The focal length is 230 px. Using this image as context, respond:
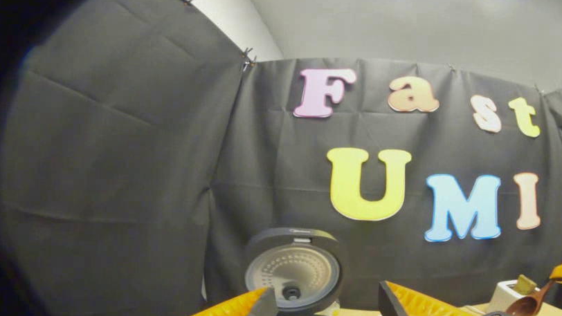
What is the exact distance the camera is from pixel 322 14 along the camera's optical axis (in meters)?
2.252

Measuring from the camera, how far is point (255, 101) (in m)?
1.226

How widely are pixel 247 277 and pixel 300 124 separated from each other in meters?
0.822

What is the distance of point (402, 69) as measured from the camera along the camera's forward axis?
1030mm

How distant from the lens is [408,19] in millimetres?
1815

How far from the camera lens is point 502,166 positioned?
635 millimetres

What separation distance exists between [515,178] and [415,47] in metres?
2.455

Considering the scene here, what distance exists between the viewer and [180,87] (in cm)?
90.5

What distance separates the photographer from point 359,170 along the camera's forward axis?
2.860ft

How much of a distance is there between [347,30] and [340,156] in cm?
249.2

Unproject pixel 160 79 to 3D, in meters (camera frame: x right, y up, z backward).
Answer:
(-0.529, 0.377, -0.786)

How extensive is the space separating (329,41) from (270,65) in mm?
1963

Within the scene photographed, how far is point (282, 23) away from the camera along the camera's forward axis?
262.1 cm

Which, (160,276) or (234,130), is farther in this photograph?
(234,130)

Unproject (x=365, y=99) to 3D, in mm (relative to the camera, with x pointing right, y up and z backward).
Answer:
(409, 340, -1014)

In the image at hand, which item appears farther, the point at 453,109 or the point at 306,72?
the point at 306,72

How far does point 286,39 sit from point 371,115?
2704mm

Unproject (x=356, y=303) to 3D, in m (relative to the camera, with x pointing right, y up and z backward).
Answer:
(0.275, -0.683, -0.684)

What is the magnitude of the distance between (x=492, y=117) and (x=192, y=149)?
5.007ft

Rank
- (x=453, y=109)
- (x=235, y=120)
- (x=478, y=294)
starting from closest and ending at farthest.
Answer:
(x=478, y=294), (x=453, y=109), (x=235, y=120)

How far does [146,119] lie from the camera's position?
743 millimetres

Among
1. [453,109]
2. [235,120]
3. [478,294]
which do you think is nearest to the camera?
[478,294]
